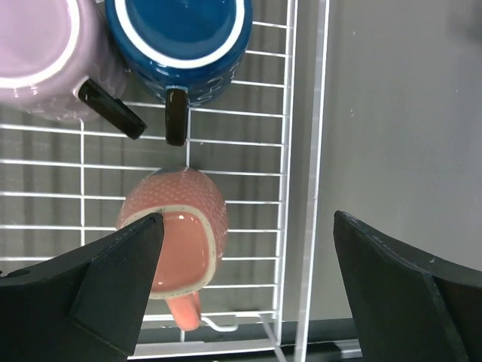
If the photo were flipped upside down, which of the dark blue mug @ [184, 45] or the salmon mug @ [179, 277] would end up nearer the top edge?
the salmon mug
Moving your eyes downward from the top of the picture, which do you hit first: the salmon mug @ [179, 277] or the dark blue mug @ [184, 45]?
the dark blue mug
